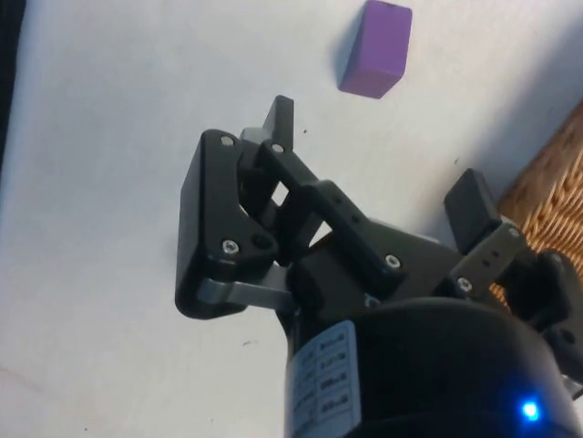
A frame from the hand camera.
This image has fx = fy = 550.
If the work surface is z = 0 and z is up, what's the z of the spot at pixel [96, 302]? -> 0.0cm
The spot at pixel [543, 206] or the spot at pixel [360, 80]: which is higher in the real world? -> the spot at pixel [543, 206]
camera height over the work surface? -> 34.4cm
